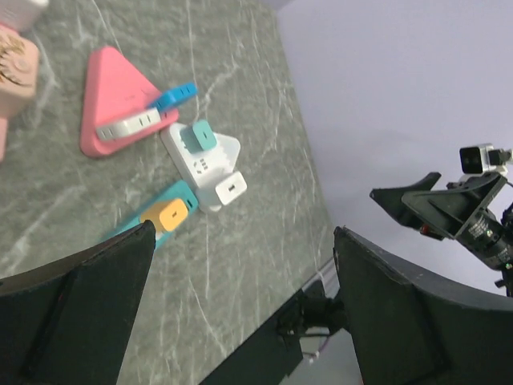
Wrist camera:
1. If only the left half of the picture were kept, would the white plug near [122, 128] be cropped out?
no
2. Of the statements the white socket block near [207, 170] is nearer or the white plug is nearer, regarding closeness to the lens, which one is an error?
the white socket block is nearer
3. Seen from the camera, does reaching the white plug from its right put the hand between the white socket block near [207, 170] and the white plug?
yes
